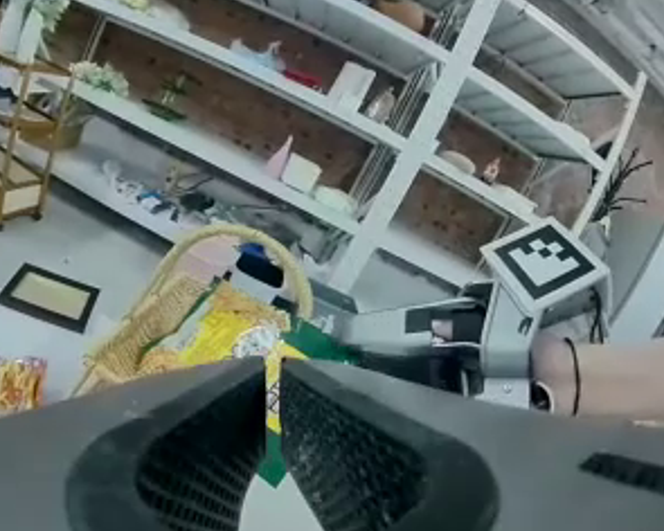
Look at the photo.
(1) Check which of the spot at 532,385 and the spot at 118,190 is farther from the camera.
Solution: the spot at 118,190
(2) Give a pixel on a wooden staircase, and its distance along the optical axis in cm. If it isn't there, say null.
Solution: null
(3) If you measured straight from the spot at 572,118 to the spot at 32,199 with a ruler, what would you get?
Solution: 316.1 centimeters
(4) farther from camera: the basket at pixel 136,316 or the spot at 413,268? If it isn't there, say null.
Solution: the spot at 413,268
